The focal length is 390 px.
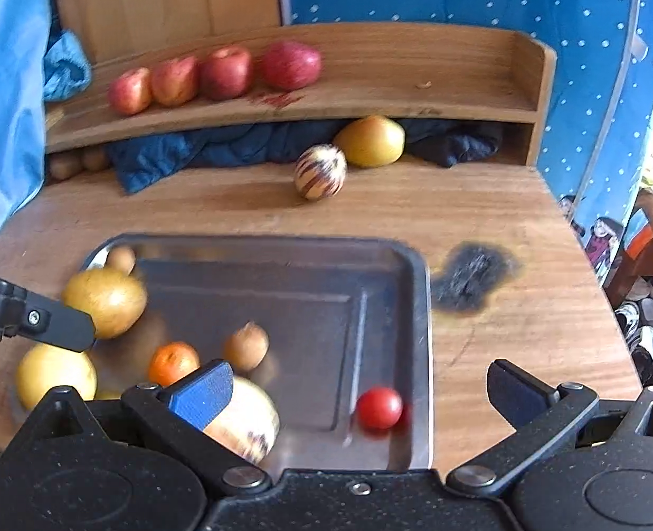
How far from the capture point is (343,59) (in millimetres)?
431

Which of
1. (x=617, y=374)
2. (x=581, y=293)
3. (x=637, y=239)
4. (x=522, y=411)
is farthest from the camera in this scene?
(x=637, y=239)

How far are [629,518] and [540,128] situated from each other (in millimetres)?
413

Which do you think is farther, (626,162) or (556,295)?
(626,162)

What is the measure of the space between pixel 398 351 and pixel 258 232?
0.169m

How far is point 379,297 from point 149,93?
38.1cm

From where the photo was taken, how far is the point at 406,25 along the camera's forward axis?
39.2 centimetres

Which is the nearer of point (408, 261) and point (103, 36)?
point (408, 261)

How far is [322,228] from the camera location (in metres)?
0.341

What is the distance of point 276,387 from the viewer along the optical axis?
234mm

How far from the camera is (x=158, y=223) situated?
0.374m

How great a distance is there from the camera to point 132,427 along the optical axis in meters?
0.080

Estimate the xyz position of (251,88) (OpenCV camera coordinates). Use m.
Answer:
(-0.093, -0.210, 0.433)

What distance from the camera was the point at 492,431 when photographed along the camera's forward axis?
0.196 meters

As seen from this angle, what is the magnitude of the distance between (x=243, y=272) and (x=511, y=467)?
273mm

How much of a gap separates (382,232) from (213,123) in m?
0.225

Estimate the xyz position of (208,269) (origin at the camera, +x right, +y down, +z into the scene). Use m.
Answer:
(-0.097, 0.003, 0.314)

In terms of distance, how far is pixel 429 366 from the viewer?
21.9cm

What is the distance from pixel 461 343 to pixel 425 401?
0.187 ft

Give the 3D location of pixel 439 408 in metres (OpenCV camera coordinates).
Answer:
(0.065, 0.083, 0.212)

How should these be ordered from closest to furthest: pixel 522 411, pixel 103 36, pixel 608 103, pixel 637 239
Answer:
1. pixel 522 411
2. pixel 608 103
3. pixel 103 36
4. pixel 637 239

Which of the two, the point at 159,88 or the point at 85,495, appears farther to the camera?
the point at 159,88

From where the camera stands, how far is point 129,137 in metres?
0.418
